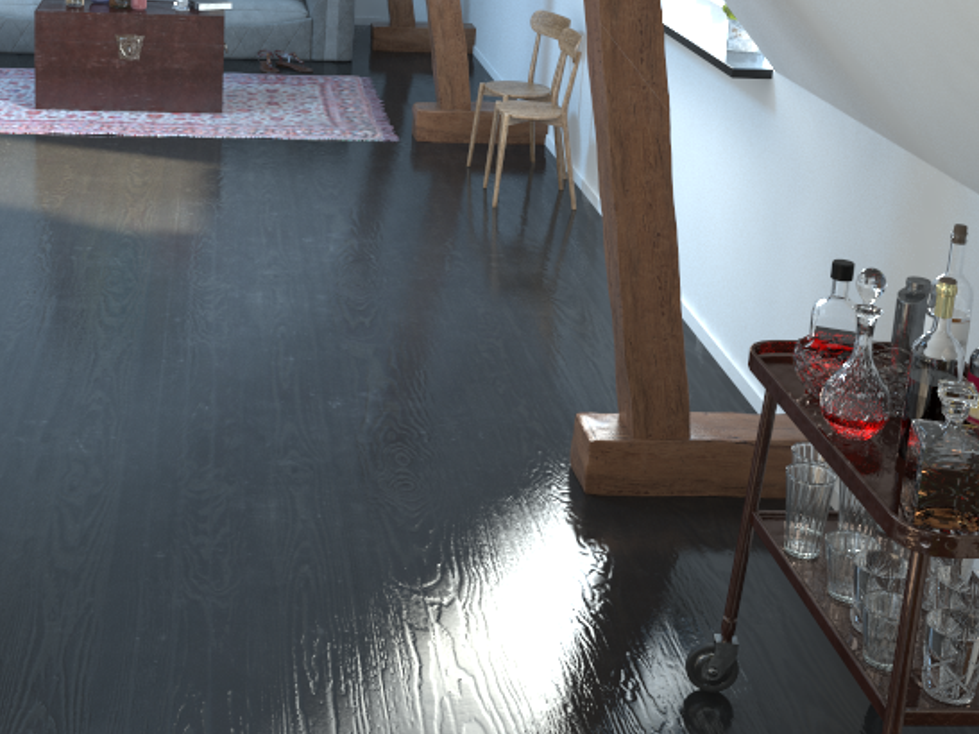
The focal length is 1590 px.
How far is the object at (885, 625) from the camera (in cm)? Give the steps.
Edge pixels: (885, 590), (873, 668)
Actual size ≈ 12.7 cm
Size in the image = sqrt((885 - 873)^2 + (668 - 590)^2) = 79 px
Depth = focal length * actual size / size in the image = 1590 * 12.7 / 79 = 255.6 cm
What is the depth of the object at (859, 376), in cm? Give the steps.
Edge pixels: (855, 307), (870, 440)
Actual size ≈ 22.1 cm
Size in the image = sqrt((870 - 855)^2 + (440 - 307)^2) = 134 px
Depth = focal length * actual size / size in the image = 1590 * 22.1 / 134 = 262.2 cm
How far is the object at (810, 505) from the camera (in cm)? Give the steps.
Edge pixels: (811, 462), (808, 560)
Actual size ≈ 17.7 cm
Size in the image = sqrt((811 - 808)^2 + (560 - 462)^2) = 98 px
Depth = focal length * actual size / size in the image = 1590 * 17.7 / 98 = 287.2 cm
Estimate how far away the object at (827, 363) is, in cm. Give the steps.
Edge pixels: (795, 363), (907, 381)
Actual size ≈ 20.0 cm
Size in the image = sqrt((907 - 795)^2 + (381 - 363)^2) = 113 px
Depth = focal length * actual size / size in the image = 1590 * 20.0 / 113 = 281.4 cm
